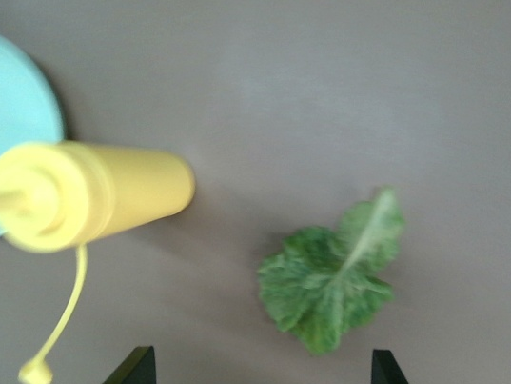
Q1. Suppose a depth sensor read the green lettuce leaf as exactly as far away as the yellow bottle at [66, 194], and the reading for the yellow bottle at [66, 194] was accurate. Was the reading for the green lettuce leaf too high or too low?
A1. too low

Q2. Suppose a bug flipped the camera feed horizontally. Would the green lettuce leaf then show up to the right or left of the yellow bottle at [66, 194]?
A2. left

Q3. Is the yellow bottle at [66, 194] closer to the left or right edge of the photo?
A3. left

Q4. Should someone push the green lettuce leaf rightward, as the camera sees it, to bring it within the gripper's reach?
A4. no

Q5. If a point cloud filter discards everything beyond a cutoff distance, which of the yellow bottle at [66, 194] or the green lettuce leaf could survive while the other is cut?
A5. the yellow bottle

